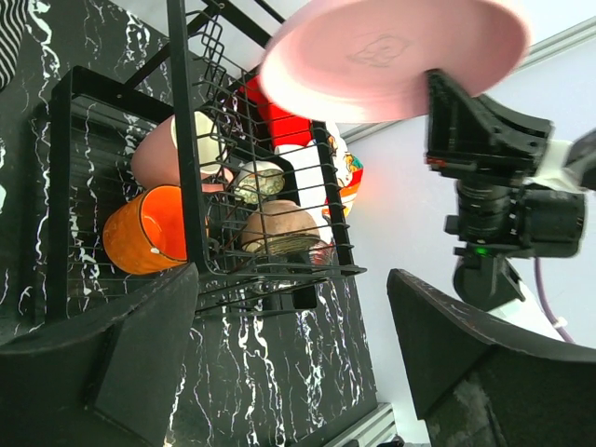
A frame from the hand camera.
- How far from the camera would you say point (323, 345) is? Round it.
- Roughly 29 inches.
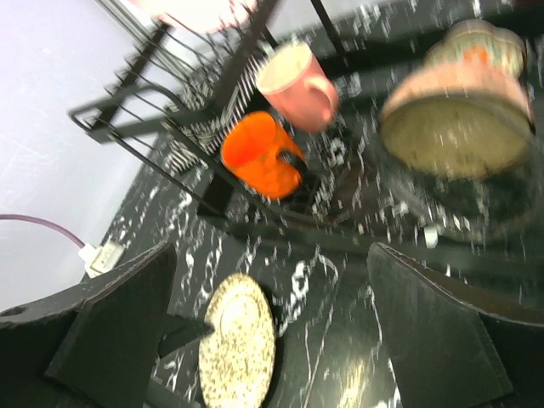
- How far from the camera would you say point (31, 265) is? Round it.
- Roughly 27 inches.
